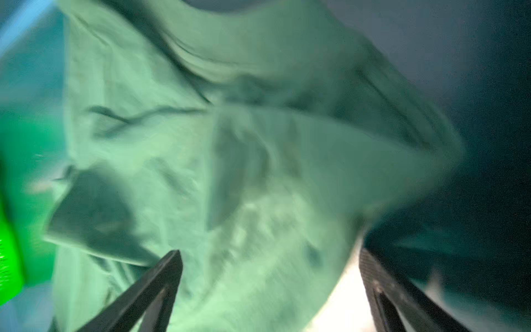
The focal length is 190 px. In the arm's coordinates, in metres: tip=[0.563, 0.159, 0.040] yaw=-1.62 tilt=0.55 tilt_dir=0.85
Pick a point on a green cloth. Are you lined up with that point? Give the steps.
Green cloth: at (170, 129)
Where the gripper would land: (278, 240)
Gap right in the image ≈ -0.077 m
Gap up in the image ≈ 0.062 m
Image right, in the arm's axes = (cos(yaw), sin(yaw)) = (cos(-1.62), sin(-1.62)) = (-0.049, -0.999)
Image up, in the arm's axes = (-sin(yaw), cos(yaw)) = (0.999, -0.049)
Move = gap right × image right + gap up × image up = -0.077 × (-0.049, -0.999) + 0.062 × (0.999, -0.049) = (0.066, 0.074) m
Goal = tip + move = (0.563, 0.159) + (0.066, 0.074) = (0.629, 0.233) m
Length of the move = √(0.066² + 0.074²) = 0.099 m
Lined up (within 0.02 m)? 0.099 ≥ 0.02, so no
